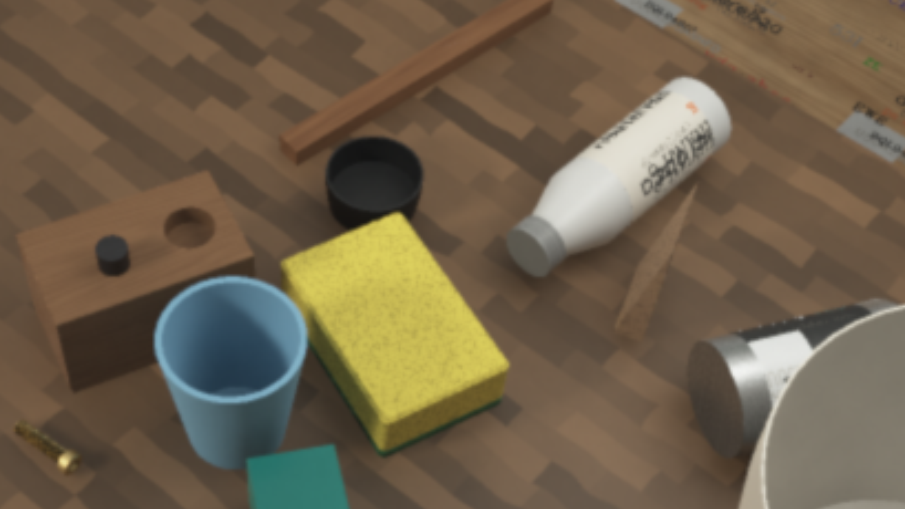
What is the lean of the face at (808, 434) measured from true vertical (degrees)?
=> About 12°
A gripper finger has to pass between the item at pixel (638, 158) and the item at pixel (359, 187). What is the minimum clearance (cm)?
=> About 5 centimetres
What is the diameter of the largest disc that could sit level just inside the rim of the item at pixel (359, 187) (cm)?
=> About 5 centimetres
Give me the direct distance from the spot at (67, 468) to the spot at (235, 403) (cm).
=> About 11 centimetres
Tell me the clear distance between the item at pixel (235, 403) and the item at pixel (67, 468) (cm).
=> About 5 centimetres
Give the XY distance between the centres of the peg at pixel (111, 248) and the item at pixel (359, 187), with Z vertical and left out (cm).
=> About 16 centimetres
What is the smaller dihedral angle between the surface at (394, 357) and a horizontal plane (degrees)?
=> About 0°
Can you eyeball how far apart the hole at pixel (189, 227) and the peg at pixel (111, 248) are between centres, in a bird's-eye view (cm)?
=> About 4 centimetres
